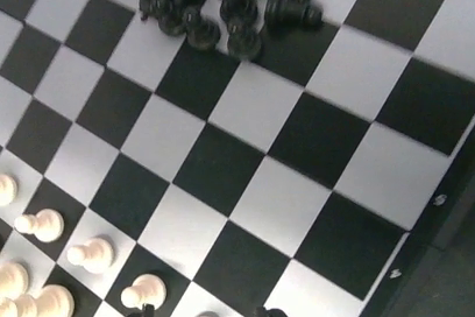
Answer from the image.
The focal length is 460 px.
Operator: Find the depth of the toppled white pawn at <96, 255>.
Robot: The depth is 206mm.
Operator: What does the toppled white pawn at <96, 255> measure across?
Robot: It's about 19mm across.
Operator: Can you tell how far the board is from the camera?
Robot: 192mm from the camera.
